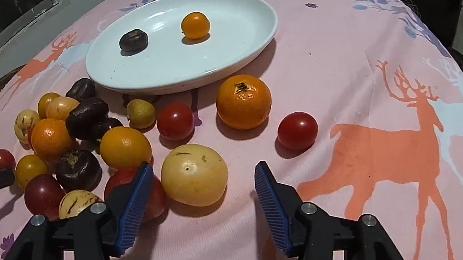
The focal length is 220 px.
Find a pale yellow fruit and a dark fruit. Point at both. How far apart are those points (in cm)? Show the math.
Pale yellow fruit: pixel (194, 173), depth ≈ 12.5 cm
Dark fruit: pixel (78, 170), depth ≈ 14.9 cm
Gap in the image plane ≈ 9.6 cm
Depth gap = 14.9 - 12.5 = 2.4 cm
Straight-line distance = √(gap in the image plane² + depth gap²) = √(9.6² + 2.4²) = 9.9 cm
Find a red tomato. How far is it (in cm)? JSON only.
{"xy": [299, 127], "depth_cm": 14.4}
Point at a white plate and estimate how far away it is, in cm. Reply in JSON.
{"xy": [243, 22], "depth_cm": 29.4}
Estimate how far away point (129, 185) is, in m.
0.094
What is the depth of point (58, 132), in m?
0.167
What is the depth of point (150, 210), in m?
0.122
